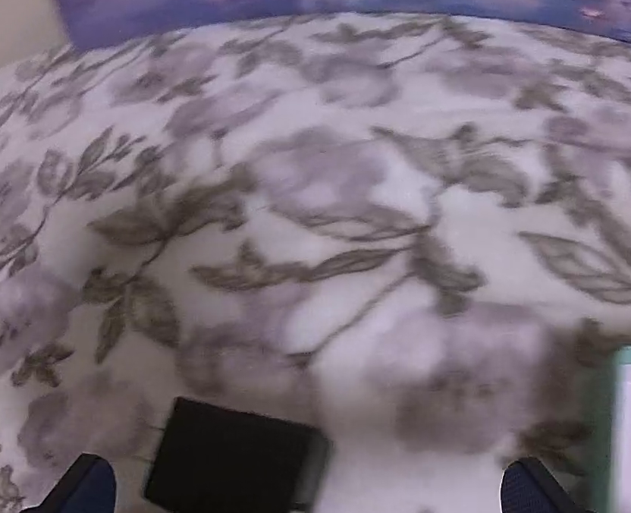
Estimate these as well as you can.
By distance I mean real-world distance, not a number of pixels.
**Distance from the point at (67, 172) to the point at (444, 26)? Use a full sentence.**
The segment joining the point at (444, 26) and the point at (67, 172) has a length of 26 cm.

**Distance from the point at (142, 211) to the point at (154, 70)? Use a full sentence.**
The segment joining the point at (154, 70) and the point at (142, 211) has a length of 14 cm.

**Distance from the point at (297, 360) to the point at (573, 275)? Use a full sentence.**
The segment joining the point at (573, 275) and the point at (297, 360) has a length of 12 cm.

**what depth is the point at (67, 172) at
Use a full sentence.**
From the viewpoint of this photo, the point at (67, 172) is 25 cm away.

**i need the depth for the point at (573, 275)
Use a full sentence.**
The point at (573, 275) is at a depth of 17 cm.

